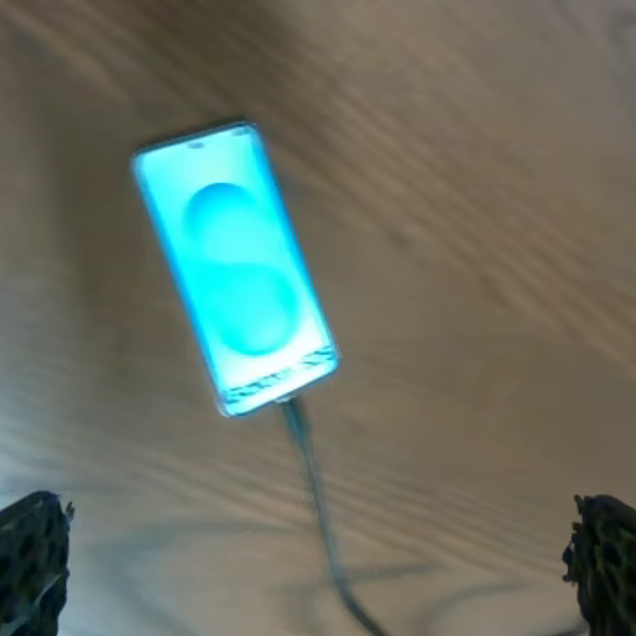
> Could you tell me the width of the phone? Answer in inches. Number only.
2.7
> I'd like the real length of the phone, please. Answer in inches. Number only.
5.8
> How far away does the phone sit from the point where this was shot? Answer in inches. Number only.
11.8
